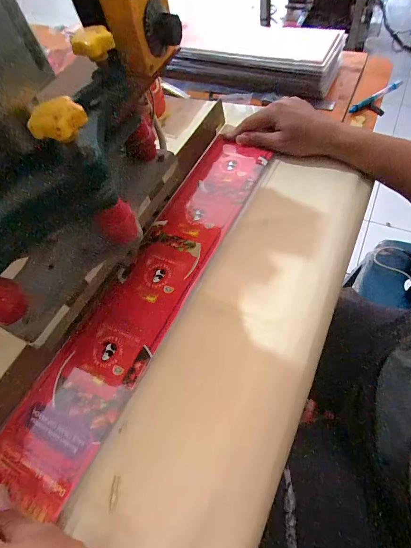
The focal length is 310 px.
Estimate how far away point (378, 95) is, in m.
0.531
